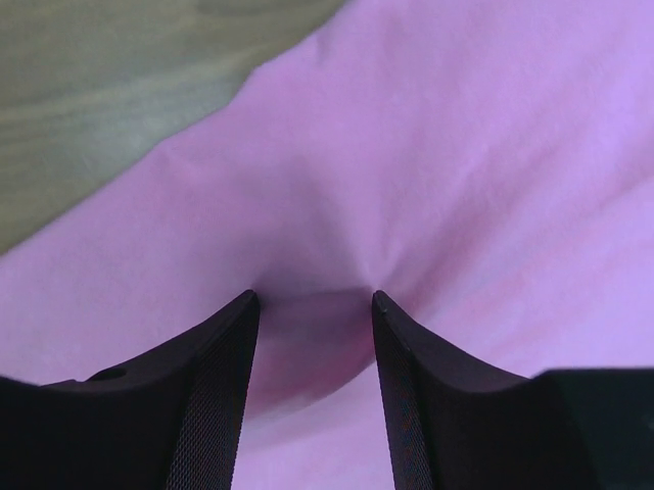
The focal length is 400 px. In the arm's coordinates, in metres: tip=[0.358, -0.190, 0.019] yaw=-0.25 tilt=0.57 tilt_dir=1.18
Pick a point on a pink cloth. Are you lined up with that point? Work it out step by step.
Pink cloth: at (446, 153)
Going straight down, the gripper lands at: (312, 295)
Error right in the image ≈ 0.048 m
Error up in the image ≈ 0.052 m
Image right, in the arm's axes = (cos(yaw), sin(yaw)) = (cos(-0.25), sin(-0.25)) = (0.969, -0.247)
Image up, in the arm's axes = (-sin(yaw), cos(yaw)) = (0.247, 0.969)
Move = error right × image right + error up × image up = 0.048 × (0.969, -0.247) + 0.052 × (0.247, 0.969) = (0.059, 0.039) m
New position = tip + move = (0.358, -0.190) + (0.059, 0.039) = (0.417, -0.151) m
Distance to move = √(0.059² + 0.039²) = 0.071 m
Lined up (within 0.02 m)? 0.071 ≥ 0.02, so no
